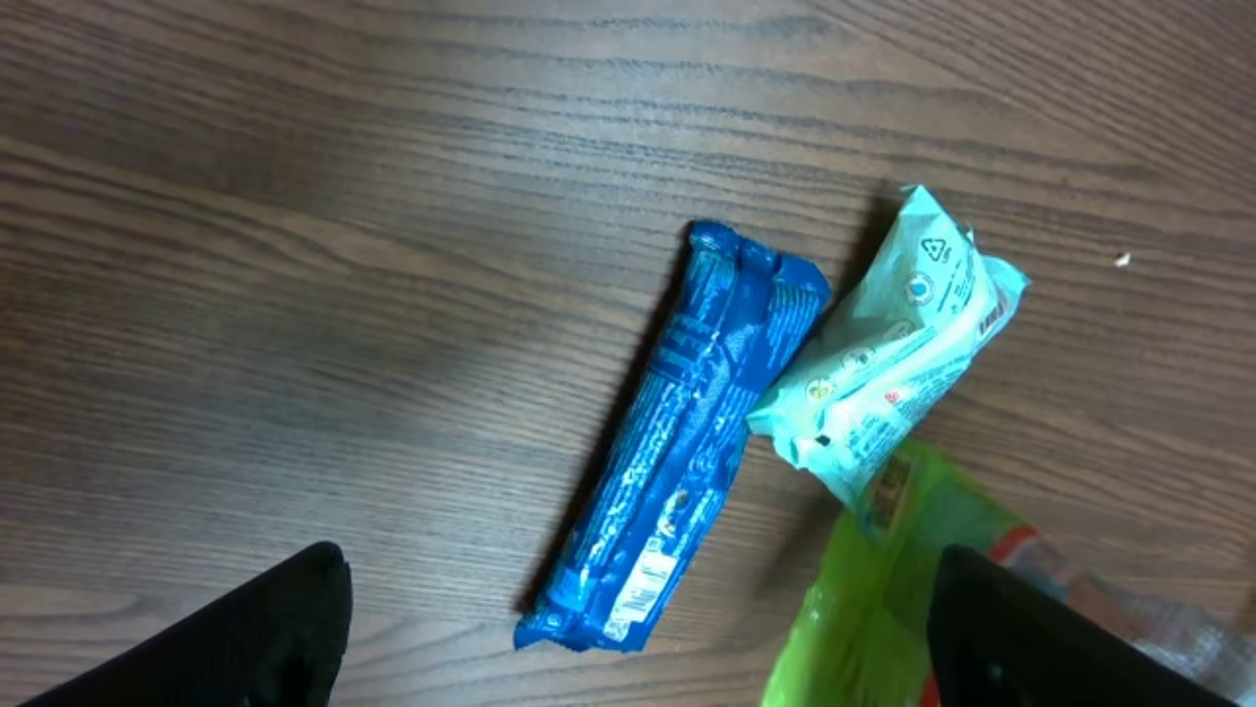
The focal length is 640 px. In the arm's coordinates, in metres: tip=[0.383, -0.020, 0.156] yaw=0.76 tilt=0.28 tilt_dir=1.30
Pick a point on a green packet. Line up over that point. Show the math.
Green packet: pixel (895, 344)
Going straight down, the gripper lands at: (526, 314)
Gap right in the image ~ 0.136 m
Gap up in the image ~ -0.008 m
Image right, in the arm's axes = (cos(yaw), sin(yaw)) = (cos(0.76), sin(0.76)) = (0.725, 0.689)
Image up, in the arm's axes = (-sin(yaw), cos(yaw)) = (-0.689, 0.725)
Move = gap right * image right + gap up * image up = 0.136 * (0.725, 0.689) + (-0.008) * (-0.689, 0.725) = (0.104, 0.088) m
Goal = tip + move = (0.383, -0.020) + (0.104, 0.088) = (0.487, 0.068) m
Distance to move = sqrt(0.104**2 + 0.088**2) = 0.136 m
Lined up already (within 0.02 m)? 0.136 >= 0.02, so no
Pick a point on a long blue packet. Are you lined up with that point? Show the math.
Long blue packet: pixel (756, 291)
Going straight down, the gripper lands at: (526, 314)
Gap right in the image ~ 0.086 m
Gap up in the image ~ 0.011 m
Image right, in the arm's axes = (cos(yaw), sin(yaw)) = (cos(0.76), sin(0.76)) = (0.725, 0.689)
Image up, in the arm's axes = (-sin(yaw), cos(yaw)) = (-0.689, 0.725)
Move = gap right * image right + gap up * image up = 0.086 * (0.725, 0.689) + 0.011 * (-0.689, 0.725) = (0.055, 0.067) m
Goal = tip + move = (0.383, -0.020) + (0.055, 0.067) = (0.438, 0.047) m
Distance to move = sqrt(0.055**2 + 0.067**2) = 0.087 m
Lined up (within 0.02 m)? 0.087 >= 0.02, so no
